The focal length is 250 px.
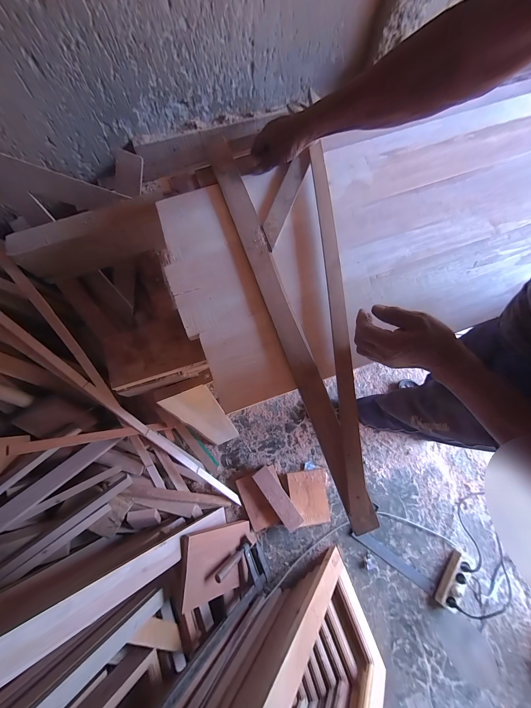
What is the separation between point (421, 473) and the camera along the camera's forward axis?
105.9cm

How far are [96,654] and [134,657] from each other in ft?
0.49

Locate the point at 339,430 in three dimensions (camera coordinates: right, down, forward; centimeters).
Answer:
(12.1, 13.1, 41.1)

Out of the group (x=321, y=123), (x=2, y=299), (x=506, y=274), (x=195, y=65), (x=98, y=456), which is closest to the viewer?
(x=321, y=123)

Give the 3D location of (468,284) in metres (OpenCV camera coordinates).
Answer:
(0.382, -0.129, 0.490)

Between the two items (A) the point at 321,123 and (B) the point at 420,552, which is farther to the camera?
(B) the point at 420,552

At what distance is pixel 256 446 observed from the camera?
1092 millimetres

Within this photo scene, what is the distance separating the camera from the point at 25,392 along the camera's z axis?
2.662 ft

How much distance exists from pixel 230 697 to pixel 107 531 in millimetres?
601

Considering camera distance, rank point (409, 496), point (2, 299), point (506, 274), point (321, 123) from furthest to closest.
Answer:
point (409, 496) → point (2, 299) → point (506, 274) → point (321, 123)

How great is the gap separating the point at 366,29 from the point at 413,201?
0.54 metres

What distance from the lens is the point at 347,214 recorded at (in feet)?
1.72

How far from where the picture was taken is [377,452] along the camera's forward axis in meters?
1.08

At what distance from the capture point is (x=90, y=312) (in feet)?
2.72

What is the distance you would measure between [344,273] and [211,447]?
906 mm

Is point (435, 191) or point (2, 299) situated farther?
point (2, 299)

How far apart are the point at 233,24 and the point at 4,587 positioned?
1.61 meters

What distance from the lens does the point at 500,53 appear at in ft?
0.88

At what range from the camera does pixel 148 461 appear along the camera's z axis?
95.8 cm

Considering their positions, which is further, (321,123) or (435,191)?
(435,191)

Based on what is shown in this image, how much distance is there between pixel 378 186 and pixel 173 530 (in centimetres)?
118.6

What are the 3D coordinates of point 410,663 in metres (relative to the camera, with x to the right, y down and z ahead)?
(0.506, 1.095, 0.839)

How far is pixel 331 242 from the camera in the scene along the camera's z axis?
502 mm
